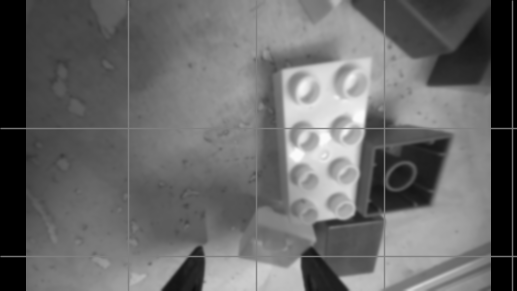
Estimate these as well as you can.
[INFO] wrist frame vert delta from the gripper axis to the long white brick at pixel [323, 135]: Up 7 centimeters.
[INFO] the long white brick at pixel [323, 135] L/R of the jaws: Right.
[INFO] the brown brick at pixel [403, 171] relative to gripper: Right 7 centimeters, up 5 centimeters and back 0 centimeters.
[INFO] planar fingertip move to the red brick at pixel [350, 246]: Right 6 centimeters and up 1 centimeter.
